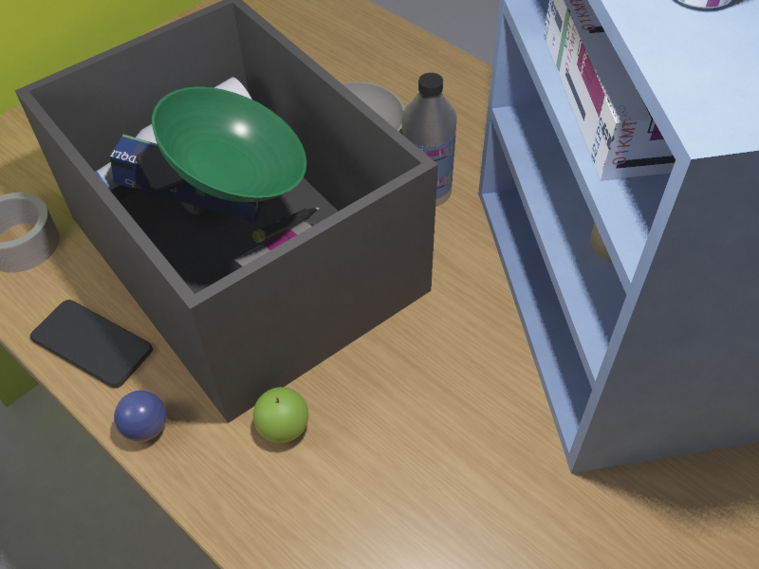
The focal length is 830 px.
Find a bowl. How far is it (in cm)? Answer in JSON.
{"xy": [228, 144], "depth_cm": 97.4}
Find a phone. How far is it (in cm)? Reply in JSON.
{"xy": [91, 343], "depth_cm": 100.2}
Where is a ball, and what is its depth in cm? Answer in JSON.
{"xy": [139, 415], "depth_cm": 89.1}
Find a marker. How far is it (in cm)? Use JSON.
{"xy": [283, 224], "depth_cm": 100.4}
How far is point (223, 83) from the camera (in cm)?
108.9
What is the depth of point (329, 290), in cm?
90.1
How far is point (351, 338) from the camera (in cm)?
99.9
